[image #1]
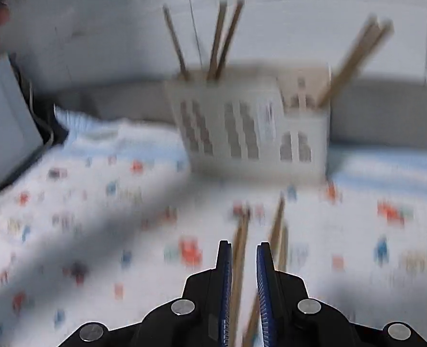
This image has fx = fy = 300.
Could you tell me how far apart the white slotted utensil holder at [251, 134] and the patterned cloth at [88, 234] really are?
Around 9.8in.
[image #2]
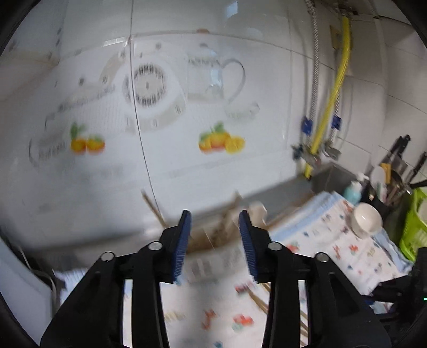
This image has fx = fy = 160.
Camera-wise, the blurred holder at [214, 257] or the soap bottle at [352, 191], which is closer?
The blurred holder.
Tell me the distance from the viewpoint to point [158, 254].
Around 2.9in.
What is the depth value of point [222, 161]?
Around 13.2in.
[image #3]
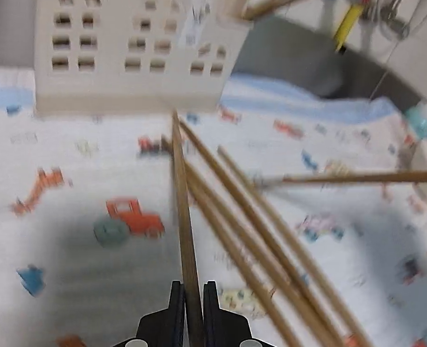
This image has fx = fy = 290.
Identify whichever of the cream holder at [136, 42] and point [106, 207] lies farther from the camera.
The cream holder at [136, 42].
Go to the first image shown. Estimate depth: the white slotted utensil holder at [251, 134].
Around 13.1in.
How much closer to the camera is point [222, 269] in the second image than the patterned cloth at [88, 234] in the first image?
2.5in.
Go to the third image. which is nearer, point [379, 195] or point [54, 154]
Point [54, 154].
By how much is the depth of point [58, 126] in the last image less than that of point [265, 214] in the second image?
4.2in.
